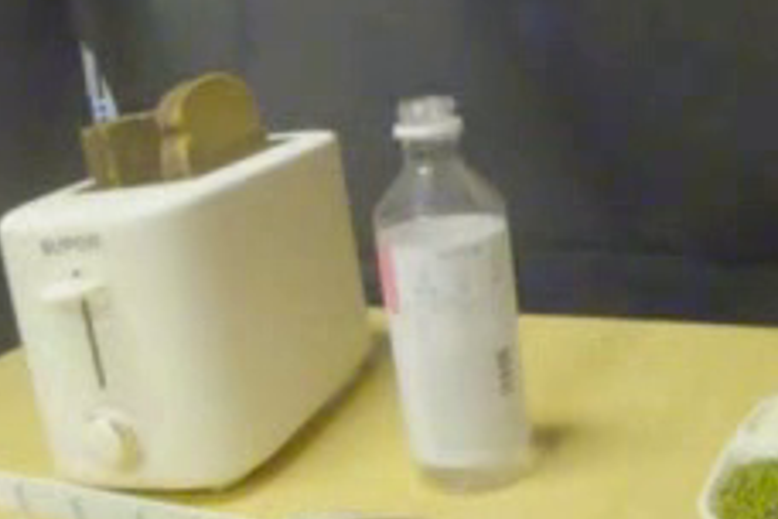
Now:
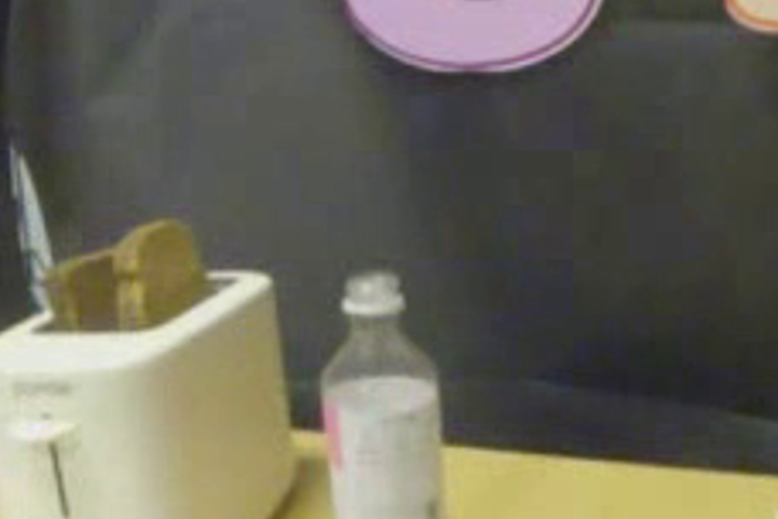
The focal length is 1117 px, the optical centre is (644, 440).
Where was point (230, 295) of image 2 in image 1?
[286, 149]
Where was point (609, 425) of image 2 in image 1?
[719, 299]
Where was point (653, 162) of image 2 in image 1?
[752, 10]
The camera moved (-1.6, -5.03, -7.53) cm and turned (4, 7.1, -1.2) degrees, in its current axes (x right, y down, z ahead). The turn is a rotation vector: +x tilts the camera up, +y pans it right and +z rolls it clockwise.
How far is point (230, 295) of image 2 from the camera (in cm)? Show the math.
In image 1: (286, 149)
Lens distortion: too large to triangulate
Estimated depth: about 64.6 cm
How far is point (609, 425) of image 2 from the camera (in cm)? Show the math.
In image 1: (719, 299)
Lens distortion: too large to triangulate
Estimated depth: about 93.7 cm
